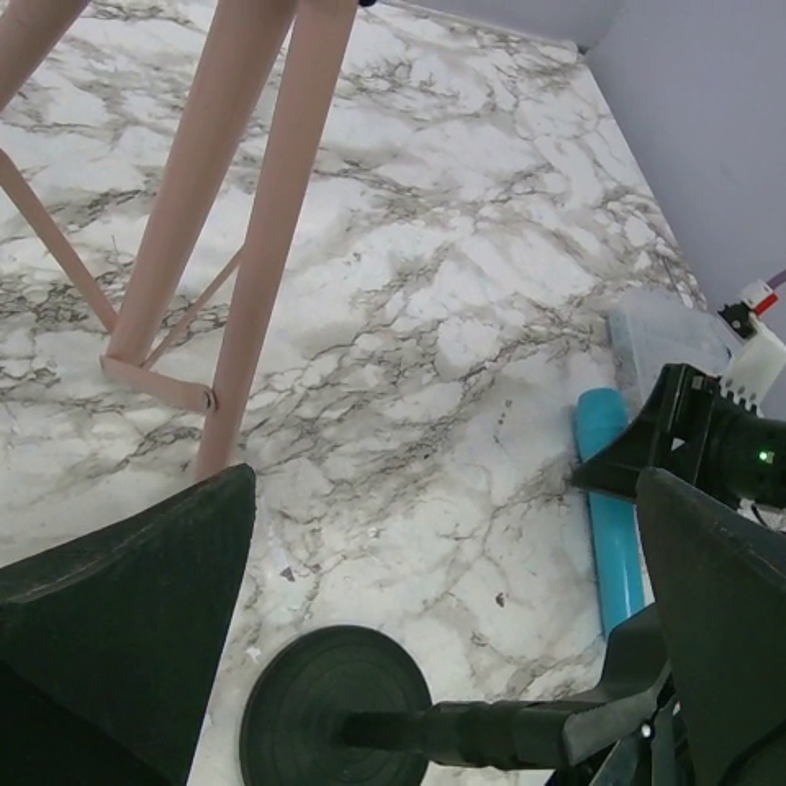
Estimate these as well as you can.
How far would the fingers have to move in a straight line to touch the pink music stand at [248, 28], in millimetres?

136 mm

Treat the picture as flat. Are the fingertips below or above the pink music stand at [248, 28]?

below

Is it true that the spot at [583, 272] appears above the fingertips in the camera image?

yes

